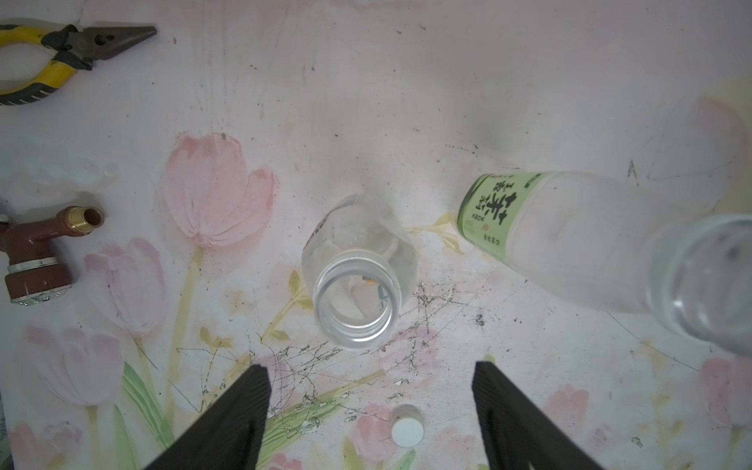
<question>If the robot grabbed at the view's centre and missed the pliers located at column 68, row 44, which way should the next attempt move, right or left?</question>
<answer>left</answer>
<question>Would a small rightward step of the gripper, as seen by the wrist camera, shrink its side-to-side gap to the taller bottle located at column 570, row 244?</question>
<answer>yes</answer>
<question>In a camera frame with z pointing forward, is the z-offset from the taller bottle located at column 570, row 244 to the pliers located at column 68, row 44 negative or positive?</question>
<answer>positive</answer>
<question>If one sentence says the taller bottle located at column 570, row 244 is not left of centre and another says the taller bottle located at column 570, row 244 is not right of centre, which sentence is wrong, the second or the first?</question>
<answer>the second</answer>
